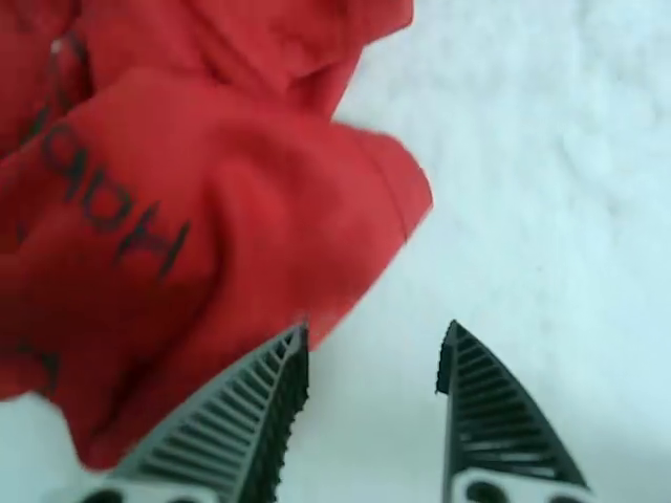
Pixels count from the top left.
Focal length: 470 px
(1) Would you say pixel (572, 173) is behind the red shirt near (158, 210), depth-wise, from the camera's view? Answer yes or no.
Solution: yes
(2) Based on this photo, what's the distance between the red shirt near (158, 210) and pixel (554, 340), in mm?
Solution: 146 mm
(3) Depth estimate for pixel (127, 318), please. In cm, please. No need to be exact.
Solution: 14 cm
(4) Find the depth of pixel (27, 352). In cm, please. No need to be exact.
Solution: 14 cm
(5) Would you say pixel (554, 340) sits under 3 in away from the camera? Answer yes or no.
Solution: no
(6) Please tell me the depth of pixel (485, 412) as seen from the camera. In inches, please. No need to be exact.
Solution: 4 in
